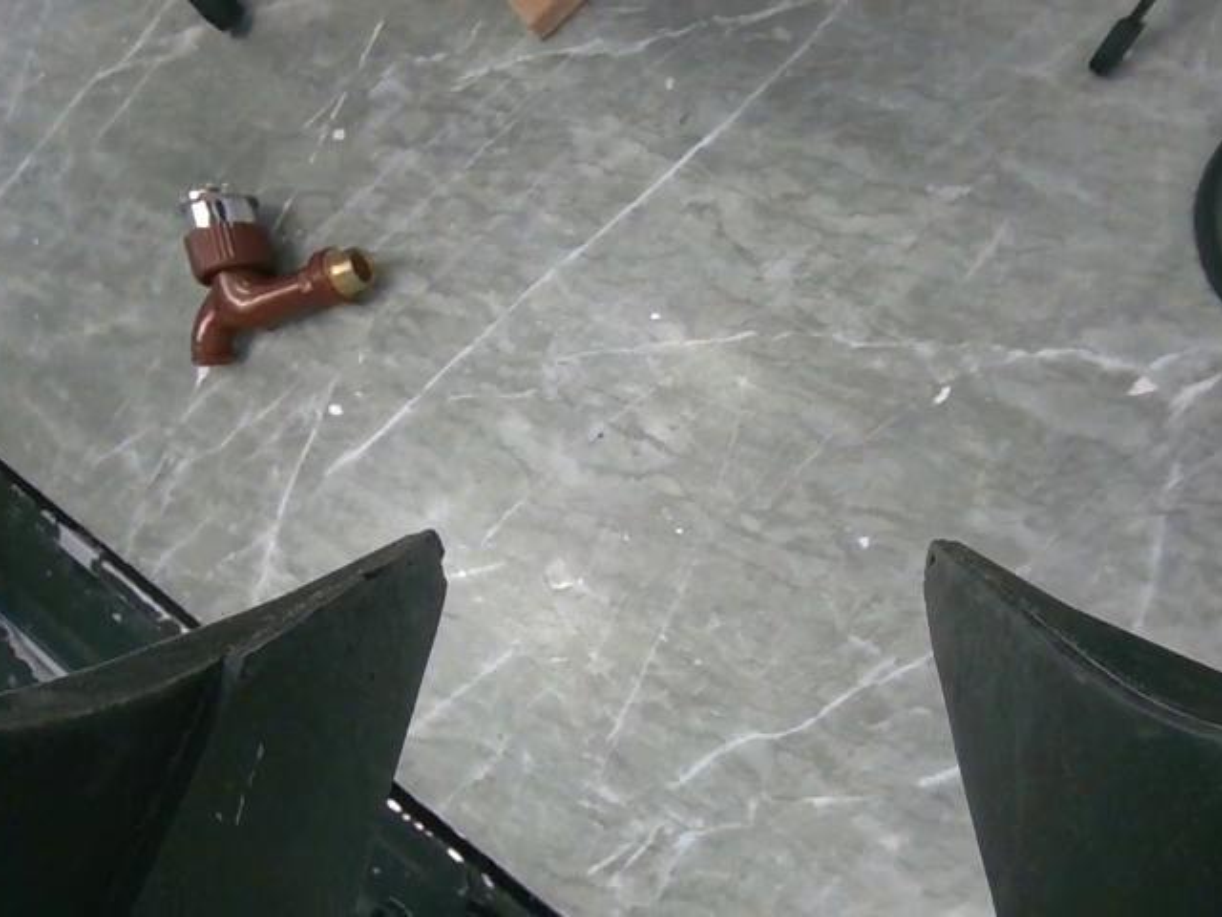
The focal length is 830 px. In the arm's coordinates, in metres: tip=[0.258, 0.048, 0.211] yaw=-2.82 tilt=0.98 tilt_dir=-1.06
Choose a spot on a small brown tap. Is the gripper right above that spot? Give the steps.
Small brown tap: pixel (252, 300)
Going straight down, the gripper lands at: (828, 541)
Gap right in the image ≈ -0.275 m
Gap up in the image ≈ 0.115 m
Image right, in the arm's axes = (cos(yaw), sin(yaw)) = (cos(-2.82), sin(-2.82)) = (-0.949, -0.316)
Image up, in the arm's axes = (-sin(yaw), cos(yaw)) = (0.316, -0.949)
Move = gap right · image right + gap up · image up = -0.275 · (-0.949, -0.316) + 0.115 · (0.316, -0.949) = (0.297, -0.022) m
New position = tip + move = (0.258, 0.048) + (0.297, -0.022) = (0.555, 0.026) m
Length of the move = √(0.297² + (-0.022)²) = 0.298 m
Lined up (within 0.02 m)? 0.298 ≥ 0.02, so no
